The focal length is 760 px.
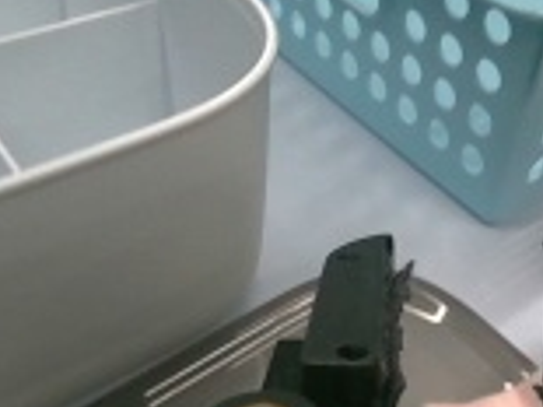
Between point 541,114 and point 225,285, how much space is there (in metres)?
0.097

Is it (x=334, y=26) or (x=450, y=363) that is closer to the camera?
(x=450, y=363)

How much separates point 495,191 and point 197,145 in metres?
0.108

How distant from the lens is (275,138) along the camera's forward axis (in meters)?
0.271

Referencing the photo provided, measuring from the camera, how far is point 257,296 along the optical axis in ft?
0.717

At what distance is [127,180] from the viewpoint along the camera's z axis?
15.2 cm

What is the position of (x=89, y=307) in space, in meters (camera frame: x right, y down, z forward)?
(-0.038, 0.022, 0.170)

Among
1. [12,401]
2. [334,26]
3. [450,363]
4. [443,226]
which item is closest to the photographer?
[12,401]

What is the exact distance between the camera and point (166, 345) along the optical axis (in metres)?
0.198

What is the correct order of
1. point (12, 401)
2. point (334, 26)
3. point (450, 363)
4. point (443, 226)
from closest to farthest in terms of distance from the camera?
1. point (12, 401)
2. point (450, 363)
3. point (443, 226)
4. point (334, 26)

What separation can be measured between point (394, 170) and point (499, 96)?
59mm

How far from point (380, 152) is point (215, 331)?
95 mm

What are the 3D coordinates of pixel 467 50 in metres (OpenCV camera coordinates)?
(0.055, -0.042, 0.209)

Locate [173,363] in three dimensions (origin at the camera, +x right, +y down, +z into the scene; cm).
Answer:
(-2.4, 4.1, 19.8)

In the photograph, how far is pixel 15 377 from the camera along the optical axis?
0.560 feet

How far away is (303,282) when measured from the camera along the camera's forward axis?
0.729 feet

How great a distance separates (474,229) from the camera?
23.7cm

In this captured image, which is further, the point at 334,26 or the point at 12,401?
the point at 334,26

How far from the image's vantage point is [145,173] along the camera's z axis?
0.502 ft

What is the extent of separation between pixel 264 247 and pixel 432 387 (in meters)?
0.068

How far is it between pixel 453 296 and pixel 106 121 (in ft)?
0.374

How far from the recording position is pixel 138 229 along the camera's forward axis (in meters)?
0.163
